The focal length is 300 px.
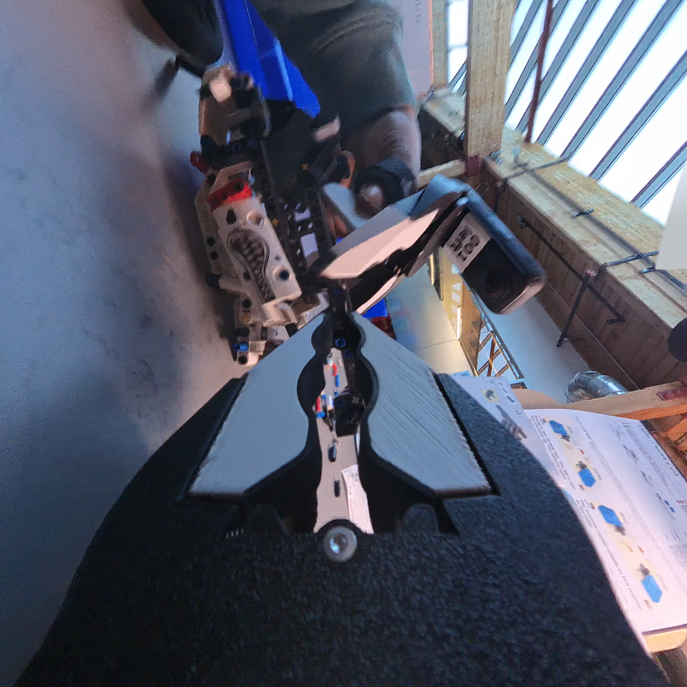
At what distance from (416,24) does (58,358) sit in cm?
271.7

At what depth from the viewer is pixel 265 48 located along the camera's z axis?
33.2 centimetres

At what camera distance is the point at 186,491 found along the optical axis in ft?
0.207

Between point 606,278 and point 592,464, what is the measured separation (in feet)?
12.556

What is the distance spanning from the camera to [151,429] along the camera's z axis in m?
0.106

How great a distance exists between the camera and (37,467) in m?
0.071

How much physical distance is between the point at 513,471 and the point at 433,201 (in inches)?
6.21

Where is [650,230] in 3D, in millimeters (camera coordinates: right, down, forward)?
(3420, -1251, 3426)

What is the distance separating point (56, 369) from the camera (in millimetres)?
81

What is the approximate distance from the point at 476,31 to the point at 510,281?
5803 millimetres

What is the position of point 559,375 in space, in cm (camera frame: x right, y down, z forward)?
(282.7, 42.9, 399.4)

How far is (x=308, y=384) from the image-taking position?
0.097 metres

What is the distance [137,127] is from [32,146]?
0.067 m

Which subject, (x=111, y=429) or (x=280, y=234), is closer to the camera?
(x=111, y=429)

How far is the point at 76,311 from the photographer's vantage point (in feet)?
0.298

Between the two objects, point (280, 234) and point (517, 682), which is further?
point (280, 234)

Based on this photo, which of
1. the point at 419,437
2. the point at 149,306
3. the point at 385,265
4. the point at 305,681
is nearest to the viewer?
the point at 305,681

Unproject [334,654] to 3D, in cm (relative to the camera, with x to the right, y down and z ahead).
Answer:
(-0.1, 4.1, 4.0)

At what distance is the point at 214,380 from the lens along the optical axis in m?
0.149

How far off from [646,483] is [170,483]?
0.707 meters

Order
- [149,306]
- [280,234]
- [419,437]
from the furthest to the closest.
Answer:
[280,234]
[149,306]
[419,437]

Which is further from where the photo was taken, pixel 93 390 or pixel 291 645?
pixel 93 390

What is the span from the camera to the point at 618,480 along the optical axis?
468mm
